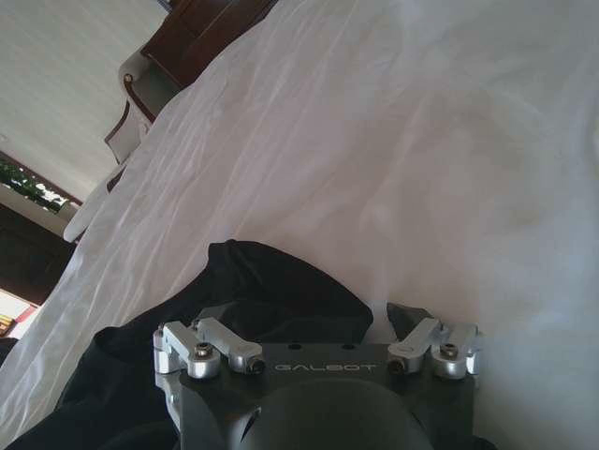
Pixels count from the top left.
Question: What's nearer the camera in this picture, the spot at [291, 228] or the spot at [406, 280]?
Answer: The spot at [406, 280]

Question: What is the depth value of the spot at [285, 120]?
Answer: 45.2 cm

Question: Please compute the straight-line distance between the spot at [291, 228] and the spot at [463, 230].
Answer: 14.5 cm

Question: What's the camera's distance to the spot at [54, 94]?
Answer: 328.2 cm

Question: Tell me which of the spot at [386, 61] and the spot at [463, 230] is more distant from the lens.
Answer: The spot at [386, 61]

